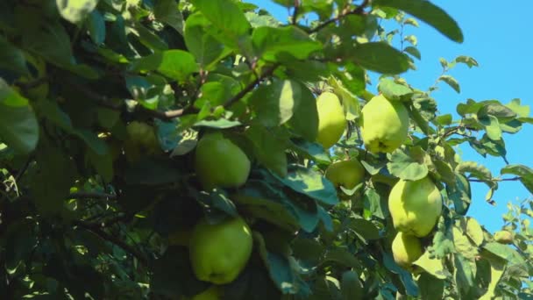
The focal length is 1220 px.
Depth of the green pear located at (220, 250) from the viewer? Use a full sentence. The range from the camera to the green pear located at (220, 250) is 1.44 metres.
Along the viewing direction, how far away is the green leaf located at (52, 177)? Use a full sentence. The distance from the camera to the green leaf located at (52, 177) comes out to 1.60 metres.
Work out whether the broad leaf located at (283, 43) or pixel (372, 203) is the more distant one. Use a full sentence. Measured from the camera, the farther of the broad leaf located at (283, 43) and pixel (372, 203) is pixel (372, 203).
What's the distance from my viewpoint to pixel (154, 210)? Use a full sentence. Relative to the camera, pixel (154, 210) sits at a depth of 1.54 metres.
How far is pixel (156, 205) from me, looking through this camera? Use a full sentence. From the viewpoint of this photo, pixel (156, 205) is 1.54 metres away.
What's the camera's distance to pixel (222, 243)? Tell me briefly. From the lens, pixel (222, 243) is about 1.44 metres away.
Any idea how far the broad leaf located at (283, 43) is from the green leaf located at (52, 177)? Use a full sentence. From the broad leaf located at (283, 43) to the green leaf located at (52, 177) it is 0.47 metres.
